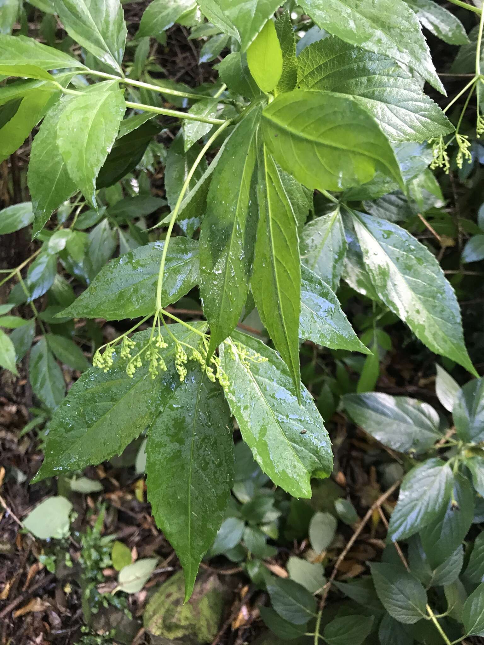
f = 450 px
Input: I'd like the real length of the green leaflet seen at (278,265), please. Give it in m. Tell me briefly.
Output: My estimate is 0.12 m.
Input: how long is the thing, the plant stem seen at (179,204)
Give it in m. Tell me briefly.
Output: About 0.11 m.
Input: What's the biggest dimension of the dark green leaf seen at (230,231), in m? Tell me briefly.
Output: It's about 0.12 m long.
